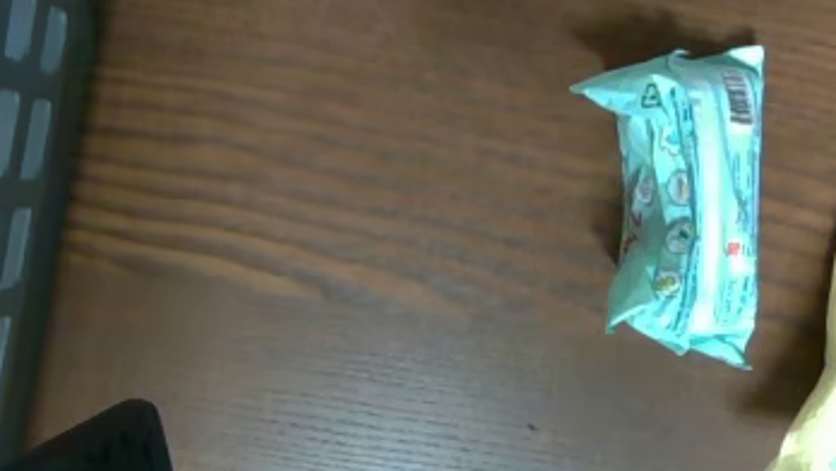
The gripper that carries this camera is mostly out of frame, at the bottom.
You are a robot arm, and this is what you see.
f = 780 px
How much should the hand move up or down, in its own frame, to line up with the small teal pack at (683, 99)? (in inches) 1.1 inches down
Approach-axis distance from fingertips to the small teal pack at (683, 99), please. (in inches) 7.6 inches
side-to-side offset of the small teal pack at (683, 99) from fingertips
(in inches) 2.1 inches to the right
